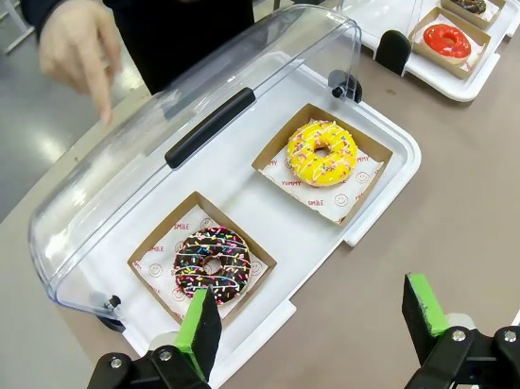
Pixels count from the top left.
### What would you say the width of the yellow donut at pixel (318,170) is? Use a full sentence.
The yellow donut at pixel (318,170) has a width of 9.0 centimeters.

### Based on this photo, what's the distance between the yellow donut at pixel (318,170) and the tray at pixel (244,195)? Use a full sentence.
From the yellow donut at pixel (318,170) to the tray at pixel (244,195) it is 10.4 centimeters.

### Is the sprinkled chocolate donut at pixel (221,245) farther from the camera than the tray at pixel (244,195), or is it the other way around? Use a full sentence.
Of the sprinkled chocolate donut at pixel (221,245) and the tray at pixel (244,195), the one farther from the camera is the tray.

